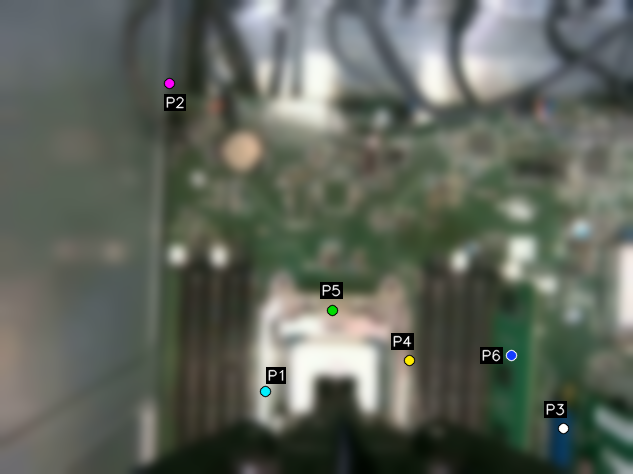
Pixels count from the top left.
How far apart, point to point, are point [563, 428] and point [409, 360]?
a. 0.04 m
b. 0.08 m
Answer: b
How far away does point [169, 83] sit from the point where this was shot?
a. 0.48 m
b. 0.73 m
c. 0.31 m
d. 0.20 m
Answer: d
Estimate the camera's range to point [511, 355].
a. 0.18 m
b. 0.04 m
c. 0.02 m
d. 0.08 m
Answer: a
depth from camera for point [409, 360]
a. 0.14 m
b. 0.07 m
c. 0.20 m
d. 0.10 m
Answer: c
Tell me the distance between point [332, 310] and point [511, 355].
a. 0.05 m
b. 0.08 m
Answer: b
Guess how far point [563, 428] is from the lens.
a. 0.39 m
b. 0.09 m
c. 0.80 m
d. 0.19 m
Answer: d
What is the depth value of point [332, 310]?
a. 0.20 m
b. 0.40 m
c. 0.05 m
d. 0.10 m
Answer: a
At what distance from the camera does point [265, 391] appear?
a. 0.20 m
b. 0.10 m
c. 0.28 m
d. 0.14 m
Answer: a
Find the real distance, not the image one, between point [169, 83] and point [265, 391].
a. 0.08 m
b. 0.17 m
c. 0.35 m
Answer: b
